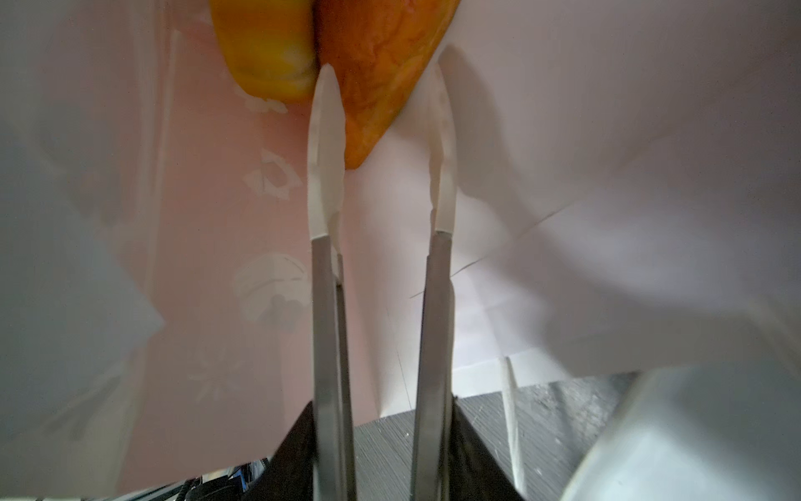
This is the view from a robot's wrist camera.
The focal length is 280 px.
Query: Which way, right or left, should you tell someone standing in front of the camera and facing it to turn so the yellow pastry is straight ahead?
Result: right
Query: If the image were rotated 180 degrees, which side would the yellow pastry be on, left or right?
Result: right
